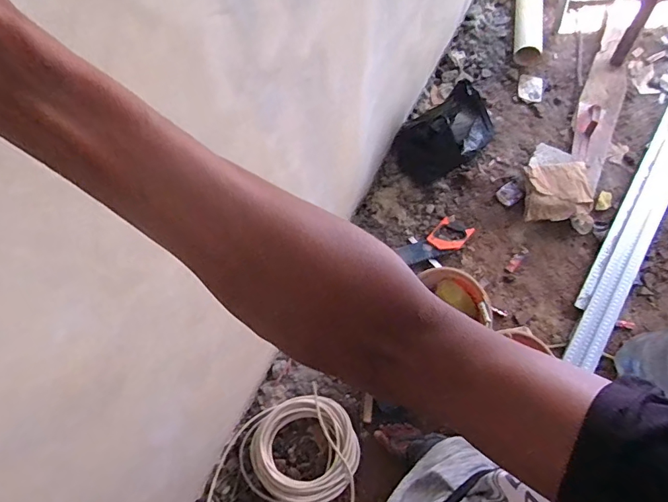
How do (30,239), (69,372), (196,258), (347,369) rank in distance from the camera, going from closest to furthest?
(196,258)
(347,369)
(30,239)
(69,372)

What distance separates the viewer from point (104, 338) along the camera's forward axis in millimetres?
590

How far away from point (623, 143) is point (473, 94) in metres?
0.805

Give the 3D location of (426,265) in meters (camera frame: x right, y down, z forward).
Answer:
(0.329, 0.051, 1.582)

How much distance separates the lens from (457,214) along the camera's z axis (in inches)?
67.97

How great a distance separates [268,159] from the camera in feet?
2.556

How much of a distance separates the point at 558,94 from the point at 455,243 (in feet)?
2.831

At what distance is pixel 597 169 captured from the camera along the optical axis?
5.784 ft

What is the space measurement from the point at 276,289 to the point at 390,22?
3.474 ft

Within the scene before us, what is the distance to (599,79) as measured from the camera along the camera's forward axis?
1936 mm

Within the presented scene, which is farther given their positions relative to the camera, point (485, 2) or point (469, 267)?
point (485, 2)

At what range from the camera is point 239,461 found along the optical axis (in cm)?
138.3

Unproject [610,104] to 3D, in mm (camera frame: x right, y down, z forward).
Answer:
(1261, -665, 1977)

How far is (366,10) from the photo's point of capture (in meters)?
0.928

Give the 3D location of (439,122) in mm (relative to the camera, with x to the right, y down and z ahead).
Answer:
(395, -483, 1666)

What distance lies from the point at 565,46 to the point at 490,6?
40.1 cm

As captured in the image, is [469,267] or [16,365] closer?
[16,365]

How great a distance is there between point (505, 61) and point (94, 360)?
201.6 centimetres

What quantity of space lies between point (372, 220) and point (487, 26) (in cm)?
113.1

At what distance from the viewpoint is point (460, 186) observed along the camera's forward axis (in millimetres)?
1774

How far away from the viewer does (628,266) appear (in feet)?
5.112

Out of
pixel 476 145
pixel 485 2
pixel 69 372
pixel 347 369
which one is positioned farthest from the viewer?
pixel 485 2

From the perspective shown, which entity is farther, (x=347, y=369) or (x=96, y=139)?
(x=347, y=369)
